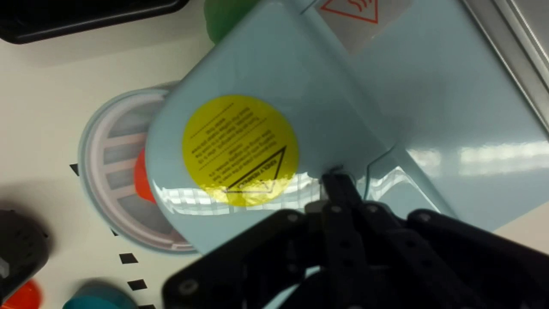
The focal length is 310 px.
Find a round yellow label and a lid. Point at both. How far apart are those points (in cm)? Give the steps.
Round yellow label: at (241, 152), depth ≈ 17.1 cm
Lid: at (115, 132), depth ≈ 20.3 cm
Gap in the image plane ≈ 8.6 cm
Depth gap = 20.3 − 17.1 = 3.2 cm
Total distance = √(gap in the image plane² + depth gap²) = √(8.6² + 3.2²) = 9.2 cm
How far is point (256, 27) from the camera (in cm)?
14.9
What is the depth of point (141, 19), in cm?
33.6
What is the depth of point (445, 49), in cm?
14.8
